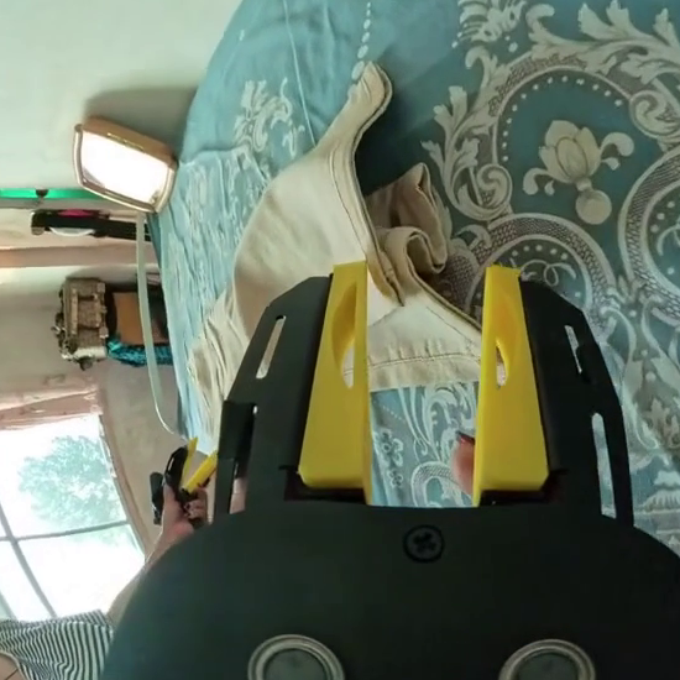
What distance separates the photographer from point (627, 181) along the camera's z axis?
0.11 metres

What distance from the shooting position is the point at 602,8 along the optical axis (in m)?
0.09

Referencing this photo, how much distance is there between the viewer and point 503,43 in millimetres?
138

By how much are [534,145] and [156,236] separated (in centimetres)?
136.9

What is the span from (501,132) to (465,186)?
39 mm

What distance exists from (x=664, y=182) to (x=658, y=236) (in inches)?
1.00

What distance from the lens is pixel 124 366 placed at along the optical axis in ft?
9.88

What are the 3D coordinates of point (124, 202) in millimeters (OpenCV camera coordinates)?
(-800, -444, 1085)

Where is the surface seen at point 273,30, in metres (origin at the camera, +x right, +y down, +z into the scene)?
(-0.123, -0.425, 0.371)

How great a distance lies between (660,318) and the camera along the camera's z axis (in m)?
0.11

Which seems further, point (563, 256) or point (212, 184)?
point (212, 184)

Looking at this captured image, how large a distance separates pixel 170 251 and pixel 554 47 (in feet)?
3.89

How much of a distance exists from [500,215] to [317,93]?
0.26 m

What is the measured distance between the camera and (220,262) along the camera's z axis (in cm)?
61.5

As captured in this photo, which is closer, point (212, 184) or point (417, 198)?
point (417, 198)

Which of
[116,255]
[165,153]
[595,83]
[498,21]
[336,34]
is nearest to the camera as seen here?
[595,83]

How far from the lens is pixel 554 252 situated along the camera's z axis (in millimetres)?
148

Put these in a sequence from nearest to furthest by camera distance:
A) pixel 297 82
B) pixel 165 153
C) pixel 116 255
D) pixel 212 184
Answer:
pixel 297 82 < pixel 212 184 < pixel 165 153 < pixel 116 255

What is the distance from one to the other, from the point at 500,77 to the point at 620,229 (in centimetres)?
11.4

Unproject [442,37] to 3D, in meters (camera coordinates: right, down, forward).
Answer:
(0.059, -0.205, 0.171)

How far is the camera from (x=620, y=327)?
12.7 centimetres

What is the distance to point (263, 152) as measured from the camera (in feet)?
1.38

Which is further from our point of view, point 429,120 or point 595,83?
point 429,120
